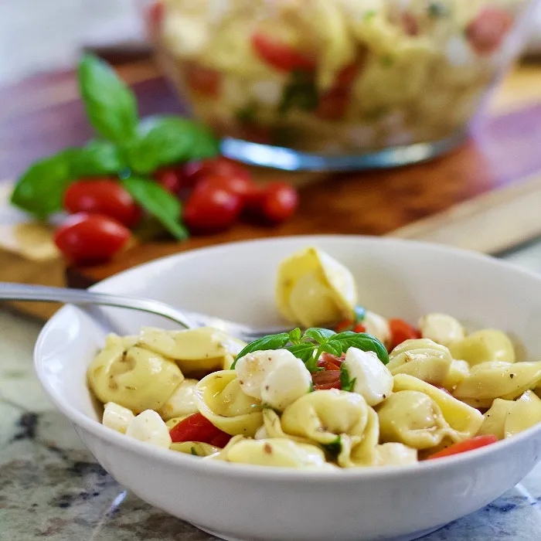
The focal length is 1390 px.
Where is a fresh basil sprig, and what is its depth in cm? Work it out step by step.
Location: (117, 151)
Edges: (18, 178), (210, 132)
Size in pixels = √((210 − 18)² + (178 − 132)²) = 197 px
True size ≈ 9.0 cm
Distance = focal length × true size ÷ size in pixels = 1390 × 9.0 ÷ 197 = 63.5 cm
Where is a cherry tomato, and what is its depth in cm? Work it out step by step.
Location: (90, 237)
Edges: (54, 239), (130, 235)
Size in pixels = √((130 − 54)² + (239 − 235)²) = 76 px
True size ≈ 3.1 cm
Distance = focal length × true size ÷ size in pixels = 1390 × 3.1 ÷ 76 = 56.7 cm
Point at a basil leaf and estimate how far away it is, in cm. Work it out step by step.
Location: (169, 143)
Edges: (126, 151), (213, 136)
Size in pixels = √((213 − 126)² + (151 − 136)²) = 88 px
True size ≈ 4.1 cm
Distance = focal length × true size ÷ size in pixels = 1390 × 4.1 ÷ 88 = 64.8 cm
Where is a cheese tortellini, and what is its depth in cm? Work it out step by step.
Location: (277, 454)
Edges: (228, 450), (332, 466)
Size in pixels = √((332 − 228)² + (466 − 450)²) = 105 px
True size ≈ 2.9 cm
Distance = focal length × true size ÷ size in pixels = 1390 × 2.9 ÷ 105 = 38.4 cm
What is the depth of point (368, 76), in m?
0.60
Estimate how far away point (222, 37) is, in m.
0.62
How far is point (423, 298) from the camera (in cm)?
49.2
